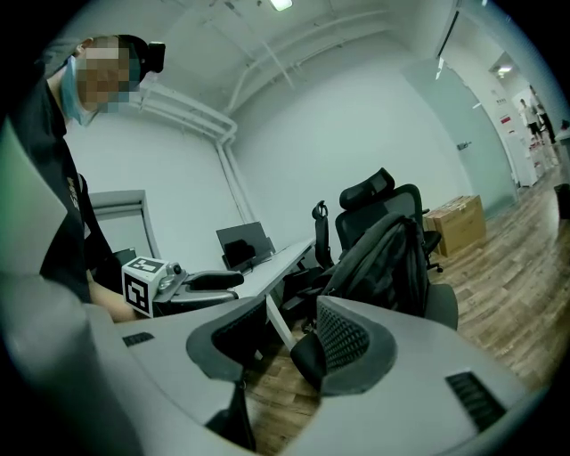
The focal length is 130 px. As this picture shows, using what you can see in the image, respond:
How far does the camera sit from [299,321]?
136.9 cm

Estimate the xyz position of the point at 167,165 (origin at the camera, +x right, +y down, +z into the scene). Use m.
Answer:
(-1.289, -0.701, 1.101)

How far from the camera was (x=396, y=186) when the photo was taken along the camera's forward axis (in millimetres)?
1392

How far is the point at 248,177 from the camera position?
2.074 meters

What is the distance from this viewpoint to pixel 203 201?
1.390 meters

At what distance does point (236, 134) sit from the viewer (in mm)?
2078

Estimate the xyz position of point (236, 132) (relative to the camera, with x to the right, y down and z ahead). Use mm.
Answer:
(-914, -1786, 2074)

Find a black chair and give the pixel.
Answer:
(443, 306)

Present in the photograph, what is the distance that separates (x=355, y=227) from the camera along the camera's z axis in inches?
30.48

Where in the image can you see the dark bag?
(390, 261)

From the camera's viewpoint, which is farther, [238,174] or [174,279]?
[238,174]

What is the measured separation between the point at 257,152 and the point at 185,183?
122.6cm

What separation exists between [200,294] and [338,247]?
5.986 ft

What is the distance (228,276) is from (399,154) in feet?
7.101

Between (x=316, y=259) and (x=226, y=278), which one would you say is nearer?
(x=226, y=278)

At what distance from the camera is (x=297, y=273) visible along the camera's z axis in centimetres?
118.5

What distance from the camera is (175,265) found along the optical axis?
19.8cm

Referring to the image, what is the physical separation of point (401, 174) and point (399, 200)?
4.286 feet

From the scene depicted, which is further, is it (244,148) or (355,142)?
(244,148)
